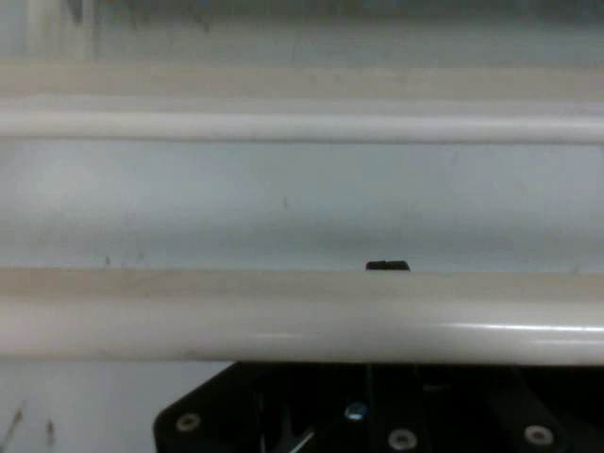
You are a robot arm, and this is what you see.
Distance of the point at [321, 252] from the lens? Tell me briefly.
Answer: About 27.2cm from the camera.
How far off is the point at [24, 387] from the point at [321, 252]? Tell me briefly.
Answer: Close to 14.1cm.
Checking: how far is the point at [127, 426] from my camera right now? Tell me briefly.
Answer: 24.0cm, roughly.
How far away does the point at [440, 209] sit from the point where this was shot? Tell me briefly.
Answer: The point at [440, 209] sits about 28.4cm away.
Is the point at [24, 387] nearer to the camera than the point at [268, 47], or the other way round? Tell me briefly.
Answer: The point at [24, 387], by the look of it.
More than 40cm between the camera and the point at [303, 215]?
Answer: No.
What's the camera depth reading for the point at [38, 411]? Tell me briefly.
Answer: Estimated at 24.0cm.
